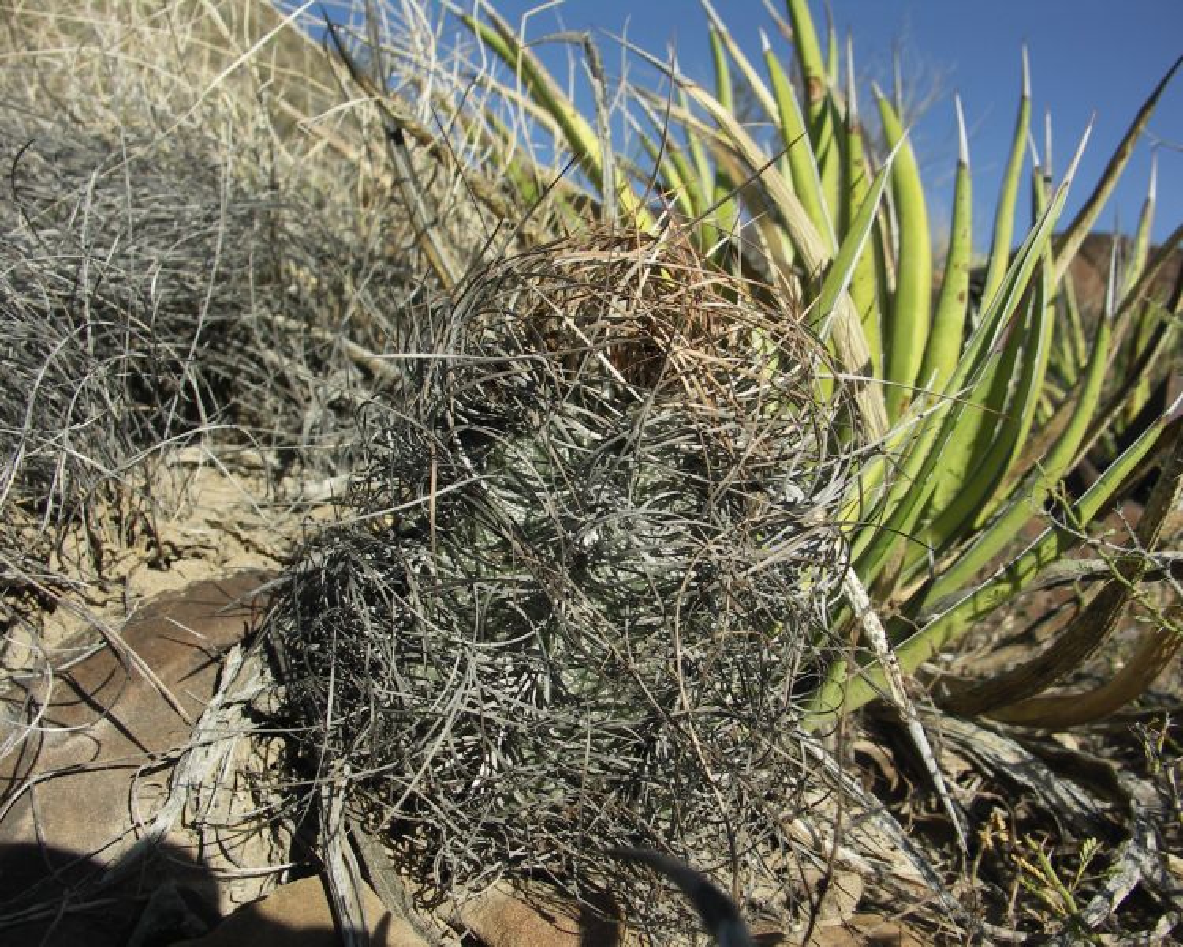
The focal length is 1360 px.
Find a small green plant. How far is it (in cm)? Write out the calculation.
Position in the image: (1056, 881)
Endpoints: (1027, 835), (1095, 941)
Span in pixels = √((1095 − 1027)² + (941 − 835)²) = 126 px
Physical span ≈ 4.1 cm
Depth = focal length × physical span / span in pixels = 1360 × 4.1 / 126 = 44.3 cm
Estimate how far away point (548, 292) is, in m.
0.437
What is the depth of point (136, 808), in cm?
44.3
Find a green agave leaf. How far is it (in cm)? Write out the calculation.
Position in the image: (907, 272)
Endpoints: (876, 89), (904, 407)
Span in pixels = √((904 − 876)² + (407 − 89)²) = 319 px
Physical span ≈ 13.7 cm
Depth = focal length × physical span / span in pixels = 1360 × 13.7 / 319 = 58.4 cm
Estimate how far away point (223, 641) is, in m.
0.488
